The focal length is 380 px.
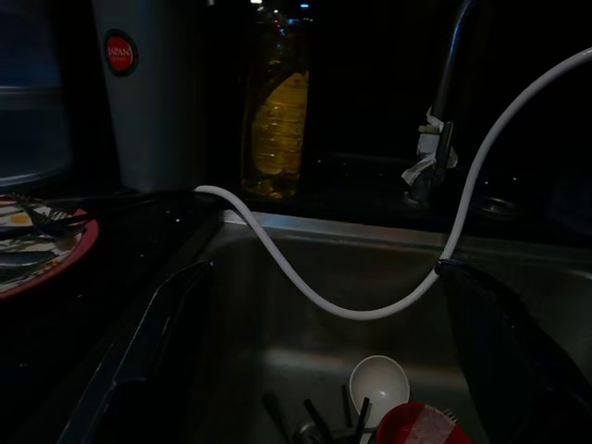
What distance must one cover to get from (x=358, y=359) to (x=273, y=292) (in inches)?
6.29

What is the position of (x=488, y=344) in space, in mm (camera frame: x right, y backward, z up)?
(42, -81, -29)

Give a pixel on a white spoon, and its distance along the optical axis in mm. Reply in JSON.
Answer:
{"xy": [380, 379], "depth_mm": 473}

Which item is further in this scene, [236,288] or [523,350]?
[236,288]

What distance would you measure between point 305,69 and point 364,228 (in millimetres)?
214

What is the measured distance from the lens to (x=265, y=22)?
1.500 ft

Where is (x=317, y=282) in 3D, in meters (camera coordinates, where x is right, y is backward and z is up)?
(0.026, -0.493, -0.090)

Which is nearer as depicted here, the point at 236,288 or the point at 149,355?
the point at 149,355

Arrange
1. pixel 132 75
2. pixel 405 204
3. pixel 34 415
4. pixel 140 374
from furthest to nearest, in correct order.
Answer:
pixel 405 204 → pixel 132 75 → pixel 34 415 → pixel 140 374

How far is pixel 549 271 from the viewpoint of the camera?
464mm

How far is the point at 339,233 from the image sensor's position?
0.483m

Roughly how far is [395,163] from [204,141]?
0.272 m

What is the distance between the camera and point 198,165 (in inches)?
19.45

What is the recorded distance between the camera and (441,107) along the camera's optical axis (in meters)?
0.474

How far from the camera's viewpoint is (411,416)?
1.362 feet

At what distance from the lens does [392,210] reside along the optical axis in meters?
0.507

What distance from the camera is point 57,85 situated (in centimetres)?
49.0

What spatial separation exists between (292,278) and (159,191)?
200 millimetres
